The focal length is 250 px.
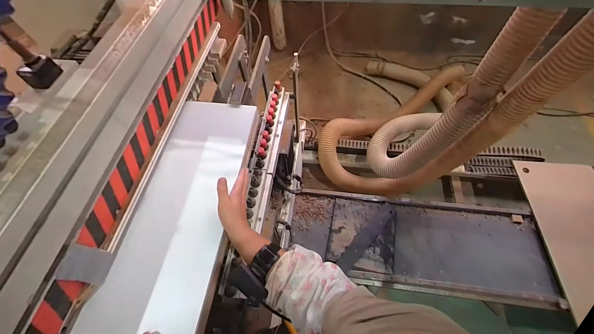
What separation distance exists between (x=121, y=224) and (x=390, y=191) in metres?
1.313

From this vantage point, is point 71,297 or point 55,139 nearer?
point 55,139

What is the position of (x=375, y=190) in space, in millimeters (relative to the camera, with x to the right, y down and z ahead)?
(440, 130, 1423)

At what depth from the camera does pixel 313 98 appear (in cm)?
205.5

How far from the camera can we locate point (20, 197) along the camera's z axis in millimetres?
326

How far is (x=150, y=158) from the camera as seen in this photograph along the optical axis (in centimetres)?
54.4

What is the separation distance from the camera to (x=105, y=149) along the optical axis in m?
0.442

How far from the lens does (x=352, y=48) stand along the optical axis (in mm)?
2113

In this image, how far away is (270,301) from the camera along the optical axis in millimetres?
432

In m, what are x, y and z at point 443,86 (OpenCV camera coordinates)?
(1.066, -0.588, 1.843)

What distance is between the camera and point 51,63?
57.9 cm

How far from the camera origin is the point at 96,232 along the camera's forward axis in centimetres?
44.5

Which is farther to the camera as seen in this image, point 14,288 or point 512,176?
point 512,176

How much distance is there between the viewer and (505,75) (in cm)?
81.5

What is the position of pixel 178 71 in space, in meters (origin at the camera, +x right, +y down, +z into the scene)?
(-0.294, -0.237, 0.627)

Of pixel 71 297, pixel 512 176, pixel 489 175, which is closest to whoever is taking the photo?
pixel 71 297

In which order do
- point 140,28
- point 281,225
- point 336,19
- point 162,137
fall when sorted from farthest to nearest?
point 336,19, point 281,225, point 162,137, point 140,28

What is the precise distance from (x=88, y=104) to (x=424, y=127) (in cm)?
137.3

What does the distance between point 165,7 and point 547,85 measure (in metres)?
1.015

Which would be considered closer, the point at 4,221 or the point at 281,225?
the point at 4,221

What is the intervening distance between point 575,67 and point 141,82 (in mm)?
1026

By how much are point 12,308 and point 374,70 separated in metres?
2.179

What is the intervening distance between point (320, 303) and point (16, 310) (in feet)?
1.333
